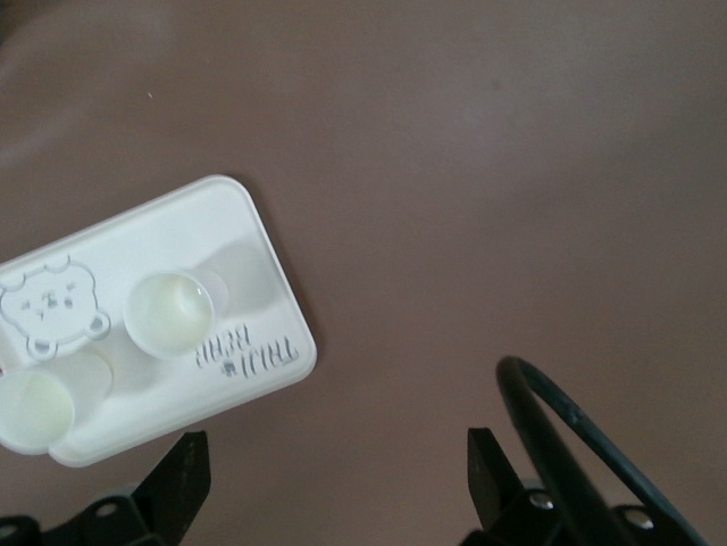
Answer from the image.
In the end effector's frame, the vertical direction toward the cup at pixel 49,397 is down.
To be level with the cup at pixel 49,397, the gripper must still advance 21 centimetres.
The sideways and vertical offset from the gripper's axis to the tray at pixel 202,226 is 15 centimetres to the left and 8 centimetres up.
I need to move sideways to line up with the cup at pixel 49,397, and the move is 26 centimetres to the left.
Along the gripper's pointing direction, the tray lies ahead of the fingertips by 28 centimetres.
